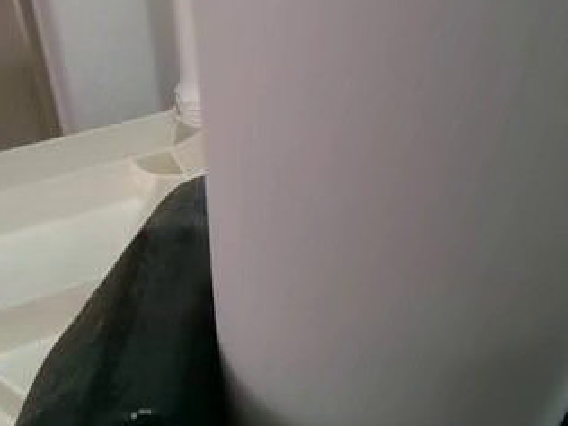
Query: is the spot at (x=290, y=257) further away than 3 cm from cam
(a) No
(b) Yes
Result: b
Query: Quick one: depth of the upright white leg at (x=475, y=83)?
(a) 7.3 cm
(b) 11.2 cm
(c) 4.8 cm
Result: c
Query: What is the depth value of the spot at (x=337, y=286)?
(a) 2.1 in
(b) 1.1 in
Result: a
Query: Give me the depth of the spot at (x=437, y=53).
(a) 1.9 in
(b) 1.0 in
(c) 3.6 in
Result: a
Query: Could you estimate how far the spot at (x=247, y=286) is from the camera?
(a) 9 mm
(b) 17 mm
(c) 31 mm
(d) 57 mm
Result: d
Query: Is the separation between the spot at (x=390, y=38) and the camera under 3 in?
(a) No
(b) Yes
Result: b
